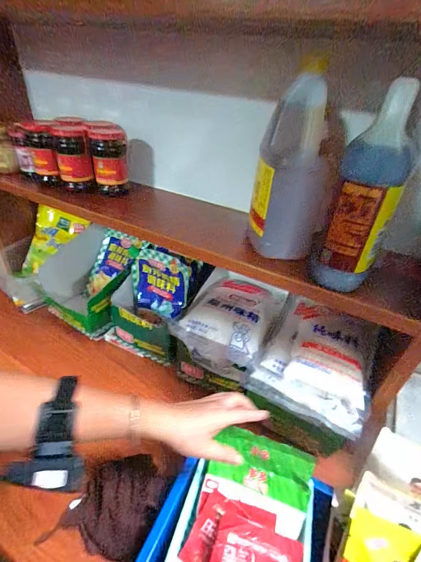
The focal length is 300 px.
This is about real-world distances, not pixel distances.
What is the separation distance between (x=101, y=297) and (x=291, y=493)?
456mm

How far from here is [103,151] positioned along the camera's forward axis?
1.754 feet

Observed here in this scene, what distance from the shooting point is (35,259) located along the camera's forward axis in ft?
2.457

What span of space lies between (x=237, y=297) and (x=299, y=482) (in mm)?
298

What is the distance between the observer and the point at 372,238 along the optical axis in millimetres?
334

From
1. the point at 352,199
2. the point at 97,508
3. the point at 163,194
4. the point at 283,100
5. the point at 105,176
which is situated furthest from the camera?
the point at 163,194

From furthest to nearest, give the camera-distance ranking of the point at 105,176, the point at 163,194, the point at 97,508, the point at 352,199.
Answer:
1. the point at 163,194
2. the point at 105,176
3. the point at 97,508
4. the point at 352,199

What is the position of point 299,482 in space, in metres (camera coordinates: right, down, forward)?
(0.116, 0.260, 0.391)

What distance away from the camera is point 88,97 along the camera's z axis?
0.596 metres

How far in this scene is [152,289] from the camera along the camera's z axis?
2.039 feet

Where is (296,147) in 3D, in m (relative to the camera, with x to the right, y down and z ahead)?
(0.099, -0.155, 0.349)

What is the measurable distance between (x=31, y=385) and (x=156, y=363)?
12.70 inches

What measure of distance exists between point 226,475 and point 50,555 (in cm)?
24.4

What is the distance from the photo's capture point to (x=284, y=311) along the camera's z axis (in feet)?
1.745

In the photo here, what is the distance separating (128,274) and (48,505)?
0.388m

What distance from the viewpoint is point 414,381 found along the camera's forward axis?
0.554m

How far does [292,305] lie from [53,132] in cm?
51.0

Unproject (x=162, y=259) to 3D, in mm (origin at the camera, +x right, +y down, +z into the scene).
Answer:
(-89, -40, 560)

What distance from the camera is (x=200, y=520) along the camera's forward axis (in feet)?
1.249

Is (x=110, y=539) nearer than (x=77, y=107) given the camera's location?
Yes

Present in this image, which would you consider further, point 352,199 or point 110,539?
point 110,539

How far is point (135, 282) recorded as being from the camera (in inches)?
24.90
